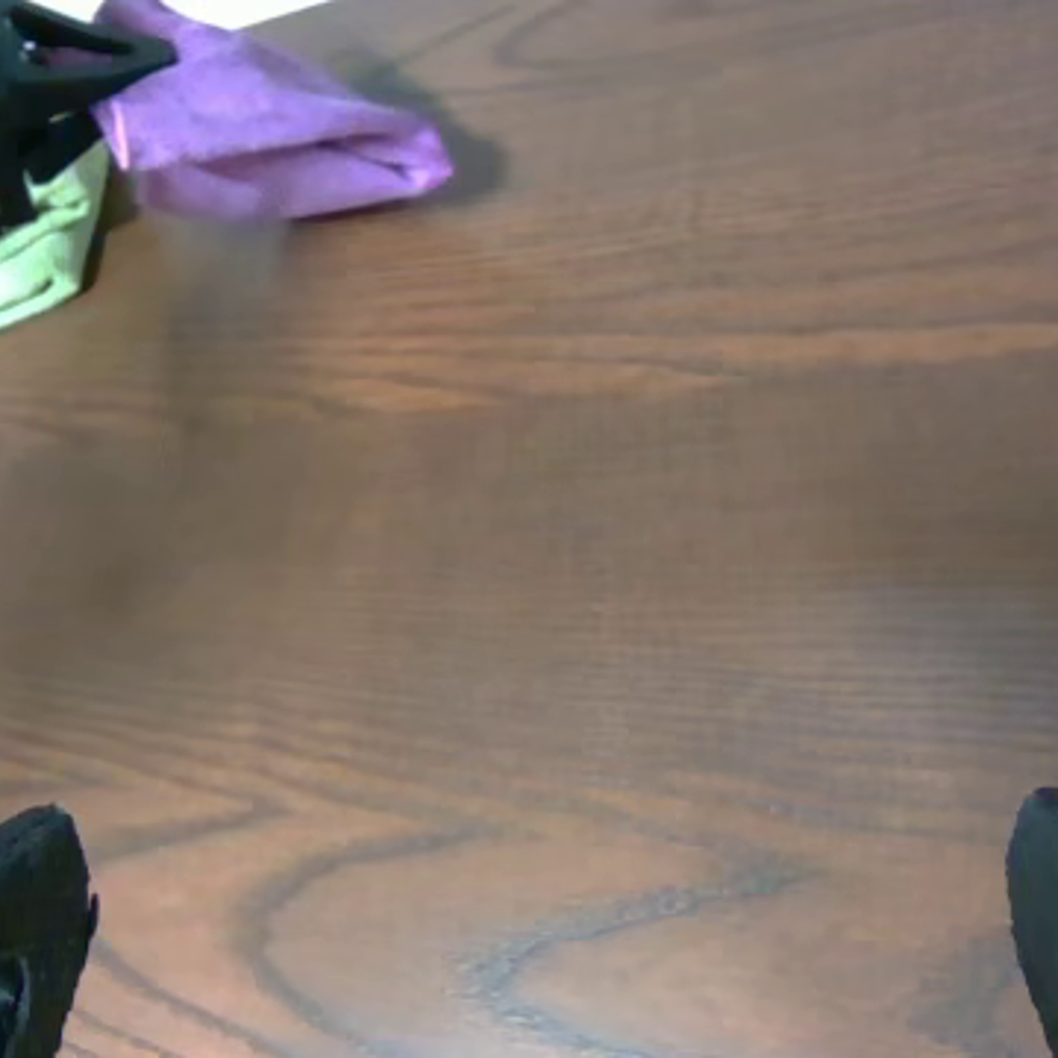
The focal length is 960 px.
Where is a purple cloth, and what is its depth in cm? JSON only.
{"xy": [245, 136], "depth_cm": 42.6}
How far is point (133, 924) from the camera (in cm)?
36.7
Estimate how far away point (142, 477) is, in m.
0.48
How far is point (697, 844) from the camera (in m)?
0.30
